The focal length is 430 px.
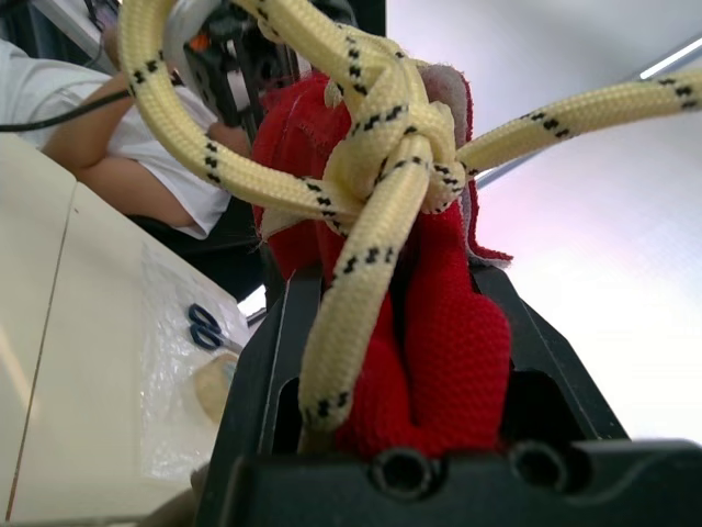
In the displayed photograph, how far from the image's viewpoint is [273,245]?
4.13 inches

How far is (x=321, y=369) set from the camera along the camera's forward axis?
6.1cm

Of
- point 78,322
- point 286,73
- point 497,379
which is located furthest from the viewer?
point 78,322

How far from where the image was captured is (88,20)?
1108 millimetres

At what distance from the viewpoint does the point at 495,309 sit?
0.205 ft

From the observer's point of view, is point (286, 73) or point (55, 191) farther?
point (55, 191)

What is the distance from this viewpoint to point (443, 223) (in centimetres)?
7.4

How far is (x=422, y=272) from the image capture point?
7.0 centimetres

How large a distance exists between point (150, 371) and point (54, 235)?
20.4cm

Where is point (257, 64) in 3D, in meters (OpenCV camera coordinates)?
(-0.041, -0.087, 0.186)

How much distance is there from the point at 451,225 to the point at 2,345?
466mm

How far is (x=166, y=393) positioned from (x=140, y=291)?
0.157 metres

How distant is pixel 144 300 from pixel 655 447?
0.634 m

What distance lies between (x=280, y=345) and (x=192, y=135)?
0.035m

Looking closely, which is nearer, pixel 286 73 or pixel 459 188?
pixel 459 188

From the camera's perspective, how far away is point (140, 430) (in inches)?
18.32

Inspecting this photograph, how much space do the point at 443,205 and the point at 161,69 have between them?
0.048 meters

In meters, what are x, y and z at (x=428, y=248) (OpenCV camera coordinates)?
(0.013, -0.002, 0.072)

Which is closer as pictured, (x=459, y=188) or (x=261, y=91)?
(x=459, y=188)

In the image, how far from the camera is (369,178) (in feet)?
0.207

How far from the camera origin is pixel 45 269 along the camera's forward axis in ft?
1.562

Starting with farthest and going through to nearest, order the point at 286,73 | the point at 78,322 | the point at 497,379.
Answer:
the point at 78,322 > the point at 286,73 > the point at 497,379

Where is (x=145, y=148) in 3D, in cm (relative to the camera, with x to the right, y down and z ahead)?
(-42.6, -23.8, 88.1)
